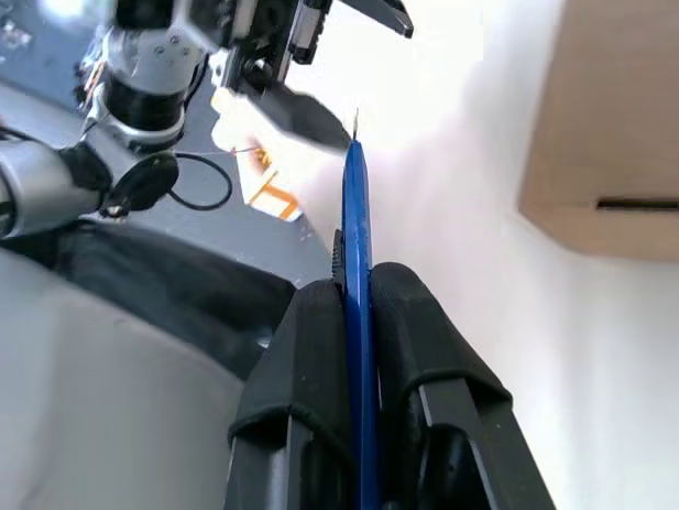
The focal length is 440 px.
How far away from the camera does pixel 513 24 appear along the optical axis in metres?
0.27

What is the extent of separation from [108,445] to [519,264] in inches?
9.07

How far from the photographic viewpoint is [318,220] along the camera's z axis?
375 mm

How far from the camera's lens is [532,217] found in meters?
0.22

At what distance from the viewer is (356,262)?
0.285 feet

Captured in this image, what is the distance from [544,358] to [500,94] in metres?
0.16

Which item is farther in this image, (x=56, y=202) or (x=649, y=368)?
(x=56, y=202)

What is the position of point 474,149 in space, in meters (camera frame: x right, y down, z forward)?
(0.083, -0.065, 0.267)

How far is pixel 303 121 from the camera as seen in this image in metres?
0.19

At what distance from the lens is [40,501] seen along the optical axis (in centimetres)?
19.7

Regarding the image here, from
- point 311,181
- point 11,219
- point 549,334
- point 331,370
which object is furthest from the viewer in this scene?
point 311,181

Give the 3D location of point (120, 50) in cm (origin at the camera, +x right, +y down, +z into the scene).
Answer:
(-14.0, -13.1, 27.3)

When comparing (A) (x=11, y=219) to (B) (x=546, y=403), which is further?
(A) (x=11, y=219)

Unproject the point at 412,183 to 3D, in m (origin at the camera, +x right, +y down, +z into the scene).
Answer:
(0.050, -0.050, 0.300)

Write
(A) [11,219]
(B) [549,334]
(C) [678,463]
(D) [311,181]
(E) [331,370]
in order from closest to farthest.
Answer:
(E) [331,370]
(C) [678,463]
(B) [549,334]
(A) [11,219]
(D) [311,181]

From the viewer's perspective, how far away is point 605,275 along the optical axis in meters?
0.19

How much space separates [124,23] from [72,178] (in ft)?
0.61

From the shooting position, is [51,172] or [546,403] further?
[51,172]

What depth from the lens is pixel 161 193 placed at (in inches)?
15.17

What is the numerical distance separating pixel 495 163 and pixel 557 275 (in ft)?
0.25

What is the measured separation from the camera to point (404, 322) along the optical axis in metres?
0.07

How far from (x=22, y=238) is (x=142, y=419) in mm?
195
